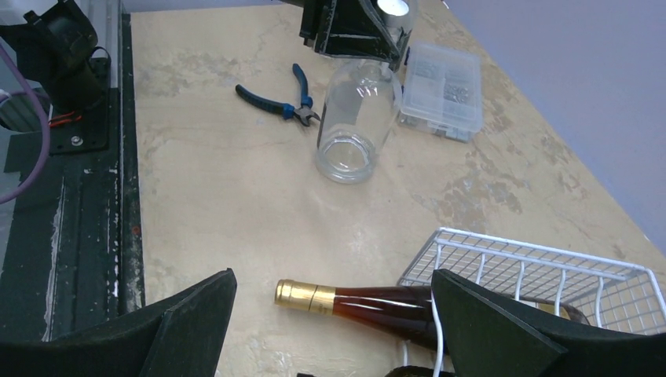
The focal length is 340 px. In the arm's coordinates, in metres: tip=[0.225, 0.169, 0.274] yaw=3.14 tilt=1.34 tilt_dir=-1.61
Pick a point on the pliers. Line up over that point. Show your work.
Pliers: at (283, 109)
Going straight down, the gripper lands at: (301, 366)
Error right in the image ≈ -0.049 m
Error up in the image ≈ 0.365 m
Image right, in the arm's axes = (cos(yaw), sin(yaw)) = (cos(3.14), sin(3.14)) = (-1.000, 0.002)
Image up, in the arm's axes = (-sin(yaw), cos(yaw)) = (-0.002, -1.000)
Move = error right × image right + error up × image up = -0.049 × (-1.000, 0.002) + 0.365 × (-0.002, -1.000) = (0.048, -0.365) m
Target = tip + move = (0.225, 0.169) + (0.048, -0.365) = (0.273, -0.196) m
Distance to move = √(0.048² + (-0.365)²) = 0.368 m
Lined up to begin with (within 0.02 m)? 0.368 ≥ 0.02, so no
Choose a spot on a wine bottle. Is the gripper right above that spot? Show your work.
Wine bottle: at (392, 309)
Going straight down, the gripper lands at: (301, 366)
Error right in the image ≈ 0.087 m
Error up in the image ≈ 0.044 m
Image right, in the arm's axes = (cos(yaw), sin(yaw)) = (cos(3.14), sin(3.14)) = (-1.000, 0.002)
Image up, in the arm's axes = (-sin(yaw), cos(yaw)) = (-0.002, -1.000)
Move = error right × image right + error up × image up = 0.087 × (-1.000, 0.002) + 0.044 × (-0.002, -1.000) = (-0.087, -0.044) m
Target = tip + move = (0.225, 0.169) + (-0.087, -0.044) = (0.138, 0.125) m
Distance to move = √((-0.087)² + (-0.044)²) = 0.097 m
Lined up (within 0.02 m)? 0.097 ≥ 0.02, so no
